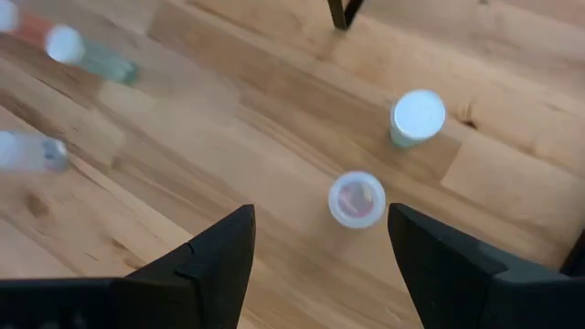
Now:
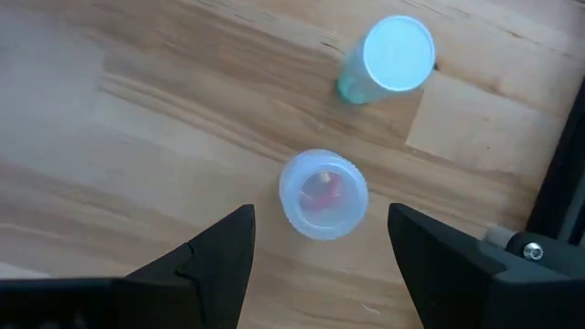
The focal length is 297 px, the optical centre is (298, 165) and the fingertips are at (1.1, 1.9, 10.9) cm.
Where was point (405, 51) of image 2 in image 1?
[423, 113]
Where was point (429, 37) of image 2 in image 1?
[441, 105]
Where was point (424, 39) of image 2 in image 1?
[438, 106]
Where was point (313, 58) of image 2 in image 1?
[377, 112]
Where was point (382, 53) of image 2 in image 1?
[407, 113]
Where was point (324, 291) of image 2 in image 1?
[356, 287]
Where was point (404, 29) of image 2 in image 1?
[424, 99]
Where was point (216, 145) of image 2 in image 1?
[298, 163]
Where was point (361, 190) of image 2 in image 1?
[380, 201]
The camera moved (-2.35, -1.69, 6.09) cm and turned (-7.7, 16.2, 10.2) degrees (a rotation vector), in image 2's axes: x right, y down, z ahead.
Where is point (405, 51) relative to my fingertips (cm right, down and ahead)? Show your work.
In image 1: (423, 113)
Lens distortion: small
With the camera's turn undone = (423, 113) rotated by (7.7, -16.2, -10.2) degrees = (321, 62)
Parallax in x = 321 - 405 = -84 px
Pixels from centre = 321 - 298 = 23 px
Depth = (focal length × move right - pixels from centre × move ahead) / parallax = (297 × (-2.35) - 23 × 6.09) / (-84) = (-697.95 - 140.07) / (-84) = -838.02 / (-84) = 10.0 cm
Right of the camera = (x - centre x) × depth / focal length = (405 - 298) × 10.0 / 297 = 3.6 cm
Down from the camera = (y - centre y) × depth / focal length = (51 - 165) × 10.0 / 297 = -3.8 cm
From the fingertips = (right, down, depth) - fingertips = (3.6, -3.8, 10.0) - (1.1, 1.9, 10.9) = (2.5, -5.7, -0.9) cm
Would the fingertips close on that exact spot? no
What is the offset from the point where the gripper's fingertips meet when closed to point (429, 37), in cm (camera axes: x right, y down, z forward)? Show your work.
In image 1: (441, 105)
Lens distortion: small
With the camera's turn undone = (441, 105) rotated by (7.7, -16.2, -10.2) degrees = (336, 53)
Parallax in x = 336 - 429 = -93 px
Pixels from centre = 336 - 298 = 38 px
Depth = (focal length × move right - pixels from centre × move ahead) / parallax = (297 × (-2.35) - 38 × 6.09) / (-93) = (-697.95 - 231.42) / (-93) = -929.37 / (-93) = 10.0 cm
Right of the camera = (x - centre x) × depth / focal length = (429 - 298) × 10.0 / 297 = 4.4 cm
Down from the camera = (y - centre y) × depth / focal length = (37 - 165) × 10.0 / 297 = -4.3 cm
From the fingertips = (right, down, depth) - fingertips = (4.4, -4.3, 10.0) - (1.1, 1.9, 10.9) = (3.3, -6.2, -0.9) cm
Would the fingertips close on that exact spot? no
